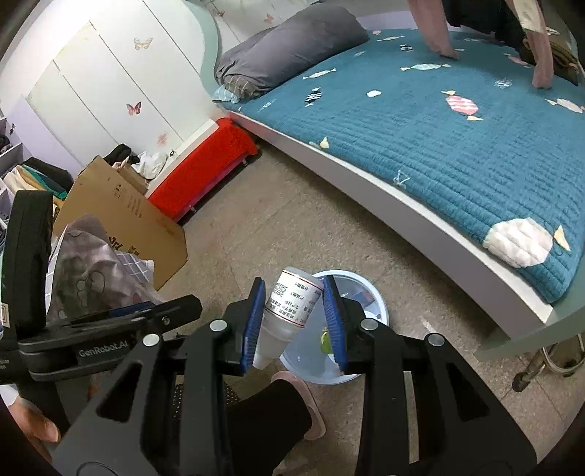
The estimated depth of the surface at <225, 328> from the camera is 74mm.
The estimated depth of the surface at <280, 110> from the camera is 752mm.
The estimated depth of the surface at <446, 326> from the camera is 482mm.
The estimated depth of the surface at <425, 296> from the camera is 568mm.
